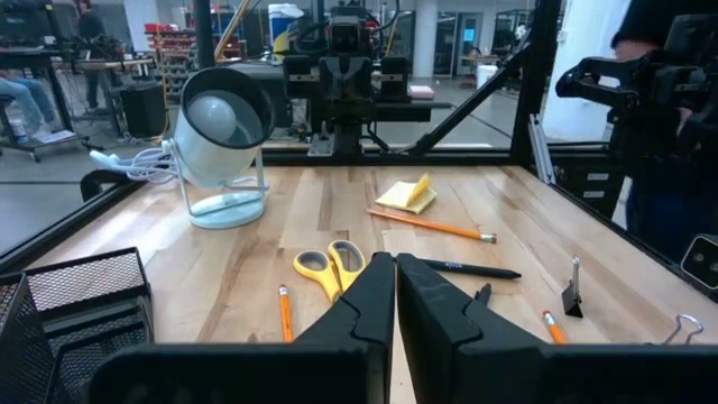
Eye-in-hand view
Q1. Which of pixel 281,148 and pixel 617,274 is at the front, depth-wise? Format: JSON
A1. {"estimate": "pixel 617,274"}

Q2. Estimate the camera's range to pixel 155,320. Use cm. Format: JSON
A2. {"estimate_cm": 33.2}

Q3. Calculate the distance from pixel 617,274 to pixel 261,256. Use cm. Format: JSON
A3. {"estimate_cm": 41.8}

Q4. Straight-line distance, pixel 495,258 to pixel 155,320? Use cm. Format: JSON
A4. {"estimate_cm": 37.5}

